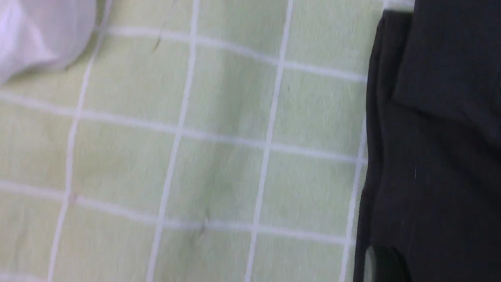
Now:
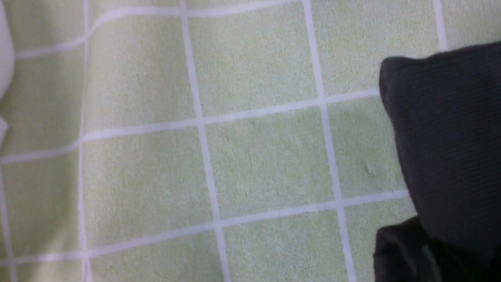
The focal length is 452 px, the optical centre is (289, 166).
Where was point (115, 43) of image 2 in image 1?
out of view
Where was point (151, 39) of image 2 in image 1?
out of view
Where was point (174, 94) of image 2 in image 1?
out of view
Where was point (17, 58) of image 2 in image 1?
out of view
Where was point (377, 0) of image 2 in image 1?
out of view
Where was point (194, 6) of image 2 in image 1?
out of view
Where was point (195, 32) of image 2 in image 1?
out of view
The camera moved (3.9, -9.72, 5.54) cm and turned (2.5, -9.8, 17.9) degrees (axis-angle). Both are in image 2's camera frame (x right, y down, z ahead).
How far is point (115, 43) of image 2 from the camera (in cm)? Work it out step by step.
Same point in image 1: out of view, so can't triangulate
Depth ≈ 15.3 cm
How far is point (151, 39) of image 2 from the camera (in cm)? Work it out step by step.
Same point in image 1: out of view, so can't triangulate
Depth ≈ 15.5 cm
